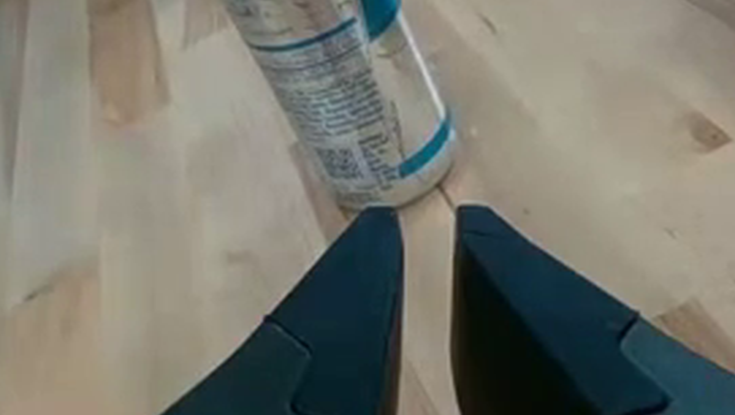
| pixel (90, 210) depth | 368 mm. |
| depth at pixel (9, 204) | 395 mm. |
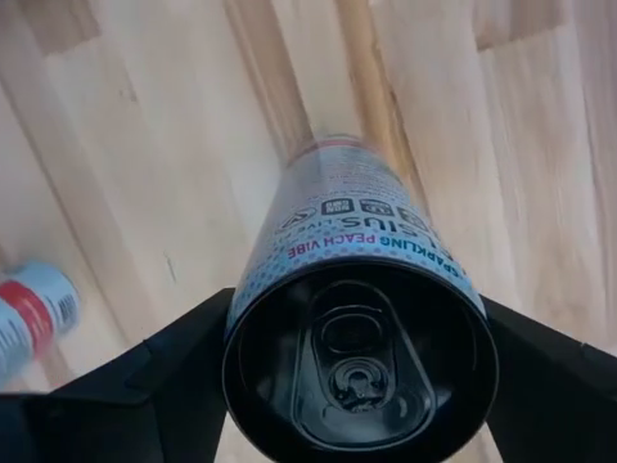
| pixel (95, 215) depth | 261 mm. |
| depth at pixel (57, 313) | 259 mm. |
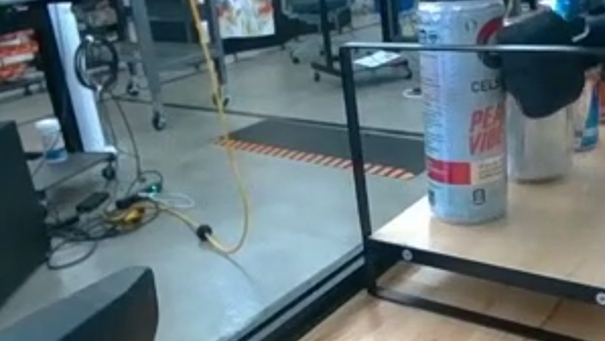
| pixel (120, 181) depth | 3317 mm. |
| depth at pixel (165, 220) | 2786 mm. |
